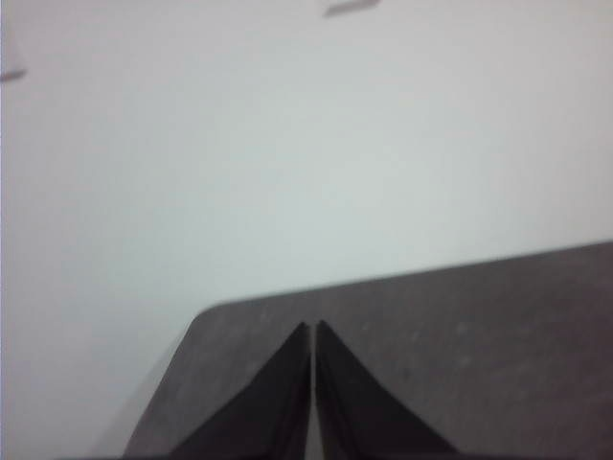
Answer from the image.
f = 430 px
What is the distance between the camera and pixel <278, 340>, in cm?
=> 66.9 centimeters
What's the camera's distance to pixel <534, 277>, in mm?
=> 703 millimeters
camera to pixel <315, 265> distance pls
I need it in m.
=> 0.778 meters
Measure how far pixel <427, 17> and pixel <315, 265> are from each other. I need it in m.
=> 0.435 meters
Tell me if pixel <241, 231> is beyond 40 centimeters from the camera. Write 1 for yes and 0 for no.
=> 1
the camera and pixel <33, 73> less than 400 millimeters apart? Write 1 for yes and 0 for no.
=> 0
